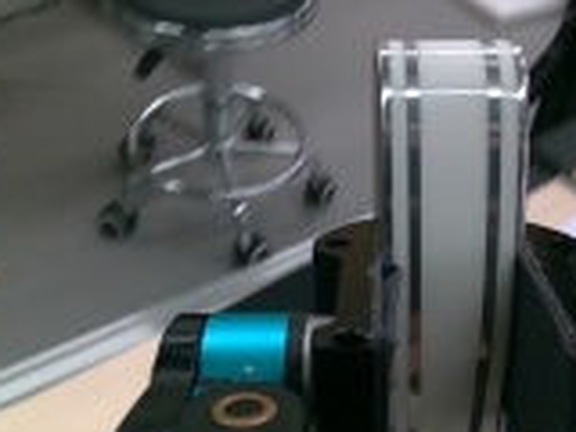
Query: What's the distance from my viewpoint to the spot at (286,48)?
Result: 195 cm.
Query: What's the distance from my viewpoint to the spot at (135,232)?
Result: 143 cm.
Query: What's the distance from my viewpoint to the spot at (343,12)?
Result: 212 cm.
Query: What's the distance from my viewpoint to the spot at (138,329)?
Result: 126 cm.
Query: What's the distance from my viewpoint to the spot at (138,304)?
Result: 130 cm.
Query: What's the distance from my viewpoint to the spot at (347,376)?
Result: 8 cm.
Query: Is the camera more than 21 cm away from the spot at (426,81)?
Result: No.
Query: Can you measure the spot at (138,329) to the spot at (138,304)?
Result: 5 cm.
